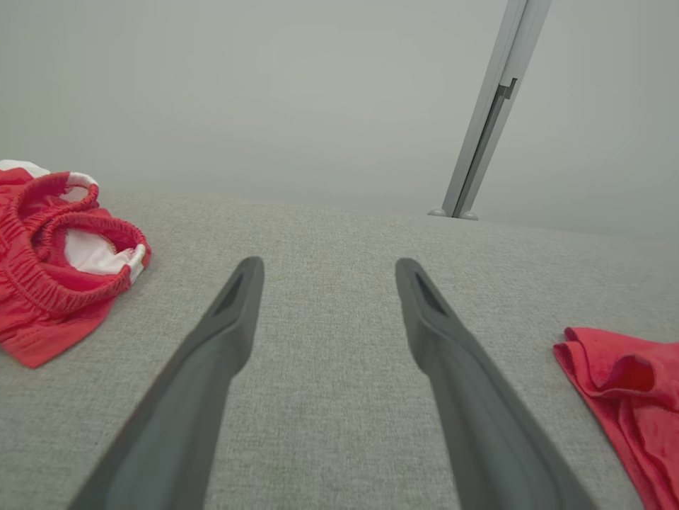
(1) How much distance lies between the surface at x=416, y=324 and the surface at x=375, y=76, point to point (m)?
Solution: Approx. 0.593 m.
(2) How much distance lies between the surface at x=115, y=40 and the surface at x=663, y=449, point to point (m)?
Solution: Approx. 0.795 m.
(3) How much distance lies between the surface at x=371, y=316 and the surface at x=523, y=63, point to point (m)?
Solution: Approx. 0.571 m.
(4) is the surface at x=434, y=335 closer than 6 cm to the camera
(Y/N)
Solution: N.
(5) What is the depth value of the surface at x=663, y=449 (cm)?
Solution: Approx. 17.2 cm.
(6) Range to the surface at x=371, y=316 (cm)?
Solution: Approx. 24.5 cm.
